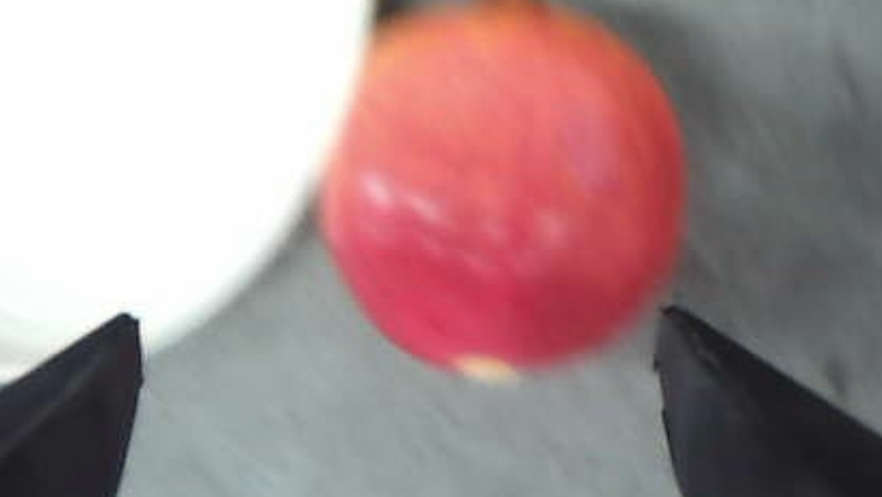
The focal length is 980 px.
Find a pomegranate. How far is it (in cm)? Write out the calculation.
Pixel: (503, 196)
Endpoints: (445, 365), (573, 12)
Size in pixels = √((573 - 445)² + (365 - 12)²) = 375 px
Actual size ≈ 7.5 cm
Distance = focal length × actual size / size in pixels = 980 × 7.5 / 375 = 19.6 cm
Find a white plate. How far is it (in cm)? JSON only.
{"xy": [96, 44], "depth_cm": 31.9}
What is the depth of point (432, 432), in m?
0.244
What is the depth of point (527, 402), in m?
0.236
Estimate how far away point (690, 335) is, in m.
0.116
